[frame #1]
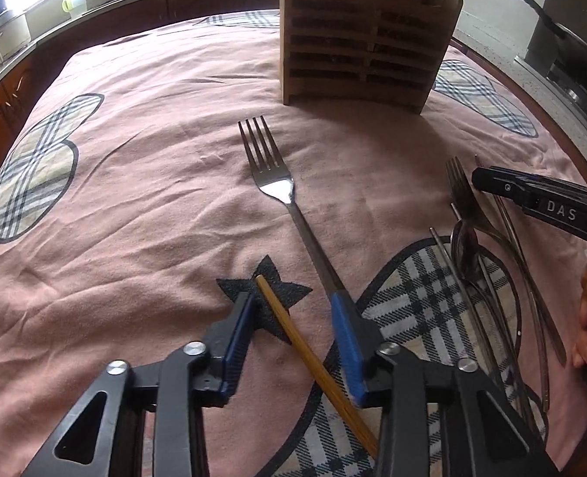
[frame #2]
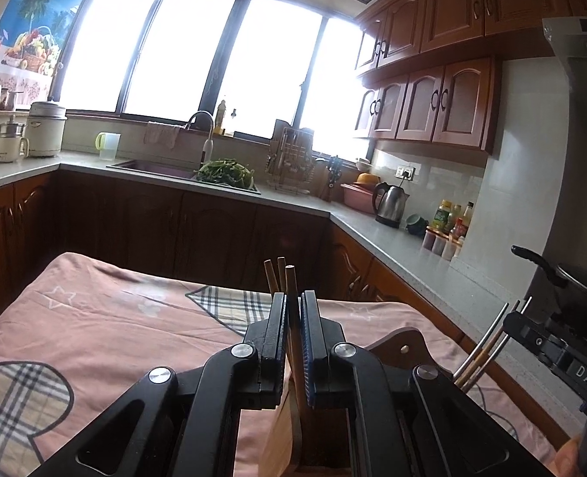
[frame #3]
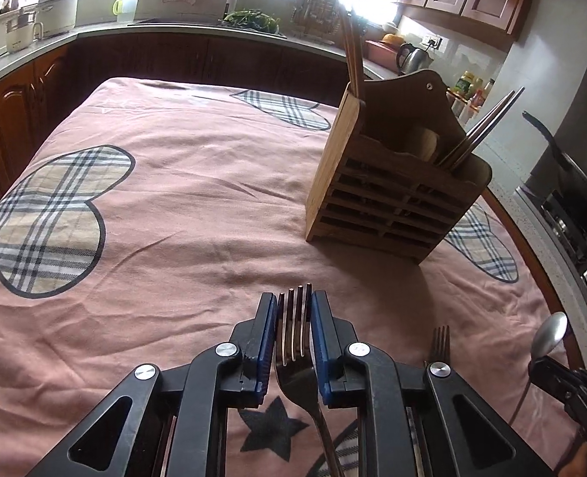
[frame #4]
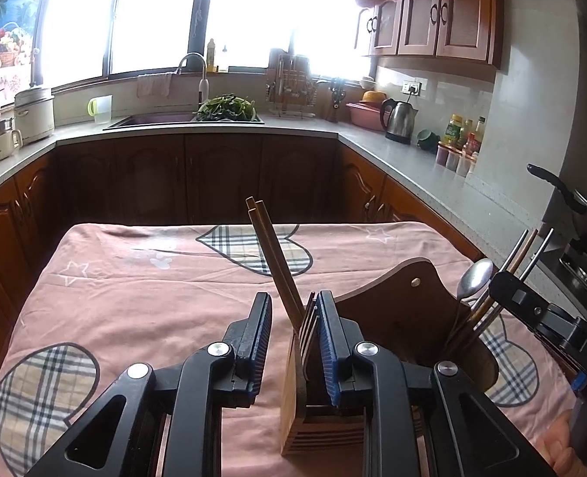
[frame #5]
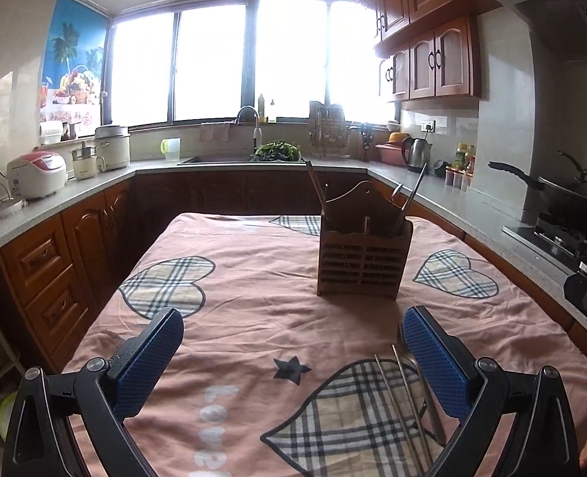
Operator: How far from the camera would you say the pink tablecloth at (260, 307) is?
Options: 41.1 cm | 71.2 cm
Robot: 41.1 cm
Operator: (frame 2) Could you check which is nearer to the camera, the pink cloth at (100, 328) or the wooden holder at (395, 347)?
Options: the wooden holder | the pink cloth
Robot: the wooden holder
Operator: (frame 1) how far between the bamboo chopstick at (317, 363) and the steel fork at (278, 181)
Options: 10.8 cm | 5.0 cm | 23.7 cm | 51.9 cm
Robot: 10.8 cm
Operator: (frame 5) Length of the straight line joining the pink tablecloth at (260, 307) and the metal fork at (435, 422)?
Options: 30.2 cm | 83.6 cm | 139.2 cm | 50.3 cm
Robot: 30.2 cm
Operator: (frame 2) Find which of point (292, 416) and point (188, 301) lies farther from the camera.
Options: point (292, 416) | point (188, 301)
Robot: point (188, 301)
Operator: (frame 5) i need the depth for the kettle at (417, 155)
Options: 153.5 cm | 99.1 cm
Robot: 153.5 cm
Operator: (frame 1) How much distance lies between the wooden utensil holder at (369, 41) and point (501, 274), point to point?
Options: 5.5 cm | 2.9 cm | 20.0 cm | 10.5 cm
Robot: 20.0 cm
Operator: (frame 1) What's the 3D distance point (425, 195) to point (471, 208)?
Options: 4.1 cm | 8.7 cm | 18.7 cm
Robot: 4.1 cm
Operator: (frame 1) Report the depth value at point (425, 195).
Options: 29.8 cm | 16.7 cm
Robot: 16.7 cm
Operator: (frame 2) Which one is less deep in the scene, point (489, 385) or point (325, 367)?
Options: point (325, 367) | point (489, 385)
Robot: point (325, 367)
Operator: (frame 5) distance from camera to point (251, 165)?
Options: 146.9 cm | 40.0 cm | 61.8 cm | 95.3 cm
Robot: 146.9 cm
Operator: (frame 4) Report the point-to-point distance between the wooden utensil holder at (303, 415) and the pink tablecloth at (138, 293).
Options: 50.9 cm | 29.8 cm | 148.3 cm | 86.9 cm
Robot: 29.8 cm
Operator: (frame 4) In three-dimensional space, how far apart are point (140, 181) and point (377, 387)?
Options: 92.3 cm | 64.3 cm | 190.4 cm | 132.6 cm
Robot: 132.6 cm
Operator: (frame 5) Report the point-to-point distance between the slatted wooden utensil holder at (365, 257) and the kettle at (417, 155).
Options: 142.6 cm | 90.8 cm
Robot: 142.6 cm
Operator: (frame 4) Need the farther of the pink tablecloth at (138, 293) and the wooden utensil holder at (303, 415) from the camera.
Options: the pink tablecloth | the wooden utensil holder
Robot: the pink tablecloth
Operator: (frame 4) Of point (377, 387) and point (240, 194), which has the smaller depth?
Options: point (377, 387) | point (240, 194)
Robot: point (377, 387)
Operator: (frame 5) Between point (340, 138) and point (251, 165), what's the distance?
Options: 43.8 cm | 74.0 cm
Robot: 74.0 cm
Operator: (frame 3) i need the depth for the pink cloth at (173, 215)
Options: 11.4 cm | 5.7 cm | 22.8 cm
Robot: 22.8 cm
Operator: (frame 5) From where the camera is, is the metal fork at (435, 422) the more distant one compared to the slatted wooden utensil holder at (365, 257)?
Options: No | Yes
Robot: No
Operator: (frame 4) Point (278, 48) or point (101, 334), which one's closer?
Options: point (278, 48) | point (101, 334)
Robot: point (101, 334)
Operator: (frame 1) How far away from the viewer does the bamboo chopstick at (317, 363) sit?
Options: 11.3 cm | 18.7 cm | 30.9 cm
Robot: 11.3 cm
